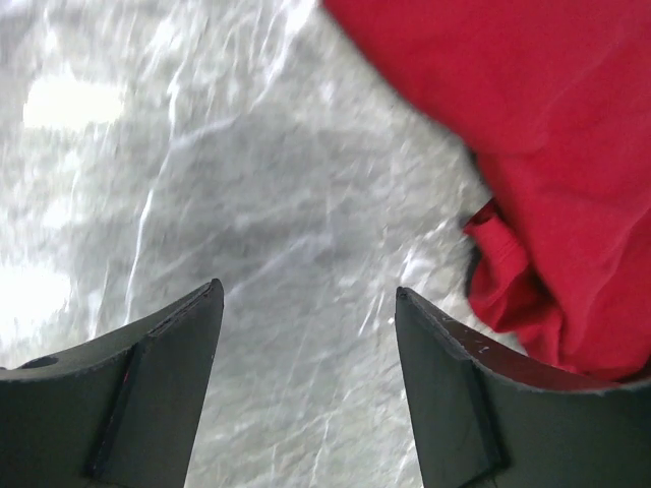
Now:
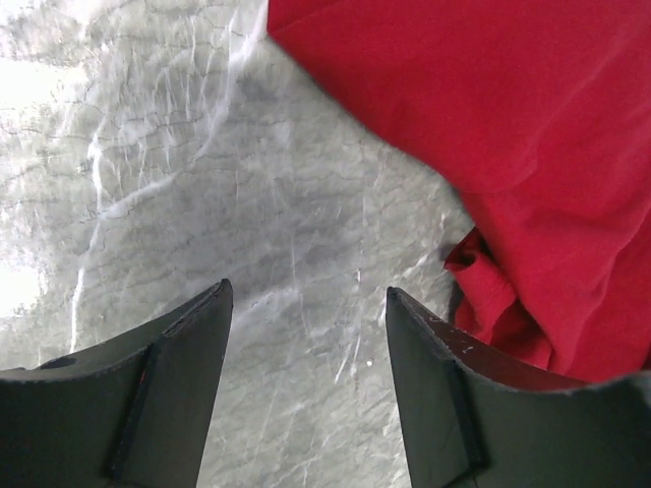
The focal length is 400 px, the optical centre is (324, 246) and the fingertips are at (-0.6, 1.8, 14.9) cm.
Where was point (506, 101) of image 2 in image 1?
[519, 75]
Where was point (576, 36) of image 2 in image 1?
[581, 24]
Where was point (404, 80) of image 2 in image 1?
[432, 50]
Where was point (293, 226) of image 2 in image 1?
[330, 176]
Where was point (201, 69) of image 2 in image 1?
[264, 29]
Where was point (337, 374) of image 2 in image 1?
[361, 327]
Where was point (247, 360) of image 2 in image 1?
[282, 300]
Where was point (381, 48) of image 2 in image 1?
[413, 19]
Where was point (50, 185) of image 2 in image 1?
[135, 113]
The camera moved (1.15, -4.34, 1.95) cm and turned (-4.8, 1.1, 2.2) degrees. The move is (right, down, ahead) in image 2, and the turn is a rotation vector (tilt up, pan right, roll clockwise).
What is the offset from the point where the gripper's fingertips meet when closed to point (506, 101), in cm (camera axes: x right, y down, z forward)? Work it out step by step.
Match in image 1: (519, 75)
Lens distortion: small
With the camera's turn undone = (519, 75) rotated by (4.8, -1.1, -2.2) degrees = (510, 28)
Disparity in y = 28 − 101 = -73 px
Pixels from centre = 28 − 246 = -218 px
Depth = (focal length × move down − pixels from centre × move ahead) ÷ disparity = (400 × (-4.34) − (-218) × 1.95) ÷ (-73) = (-1736 − (-425.1)) ÷ (-73) = -1310.9 ÷ (-73) = 18.0 cm
Right of the camera ≈ 8.3 cm
Down from the camera ≈ -6.7 cm
Offset = (right, down, depth) − fingertips = (8.3, -6.7, 18.0) − (-0.6, 1.8, 14.9) = (8.9, -8.5, 3.1) cm
Is that point where the fingertips would close? no
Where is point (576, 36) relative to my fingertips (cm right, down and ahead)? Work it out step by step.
Match in image 1: (581, 24)
Lens distortion: small
With the camera's turn undone = (581, 24) rotated by (4.8, -1.1, -2.2) degrees = (574, -29)
Disparity in y = -29 − 36 = -65 px
Pixels from centre = -29 − 246 = -275 px
Depth = (focal length × move down − pixels from centre × move ahead) ÷ disparity = (400 × (-4.34) − (-275) × 1.95) ÷ (-65) = (-1736 − (-536.25)) ÷ (-65) = -1199.75 ÷ (-65) = 18.5 cm
Right of the camera ≈ 11.9 cm
Down from the camera ≈ -9.9 cm
Offset = (right, down, depth) − fingertips = (11.9, -9.9, 18.5) − (-0.6, 1.8, 14.9) = (12.5, -11.7, 3.6) cm
Is that point where the fingertips would close? no
